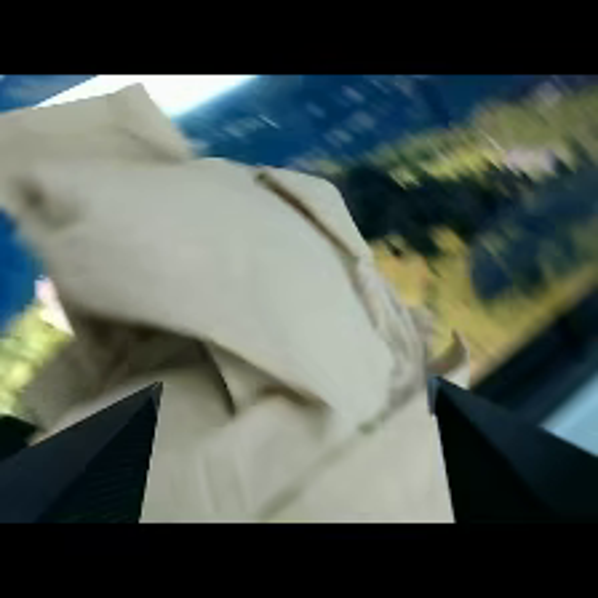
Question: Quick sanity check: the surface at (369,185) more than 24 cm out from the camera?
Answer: Yes

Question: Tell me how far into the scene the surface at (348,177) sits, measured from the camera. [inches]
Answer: Depth: 19.4 in.

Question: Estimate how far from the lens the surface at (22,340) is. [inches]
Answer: Maybe 16.5 in.

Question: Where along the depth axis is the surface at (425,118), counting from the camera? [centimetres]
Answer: It's roughly 51.7 cm from the lens.

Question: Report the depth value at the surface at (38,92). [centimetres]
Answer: Approximately 45.2 cm.

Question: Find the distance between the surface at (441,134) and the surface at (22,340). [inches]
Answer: Roughly 13.9 in in a straight line.

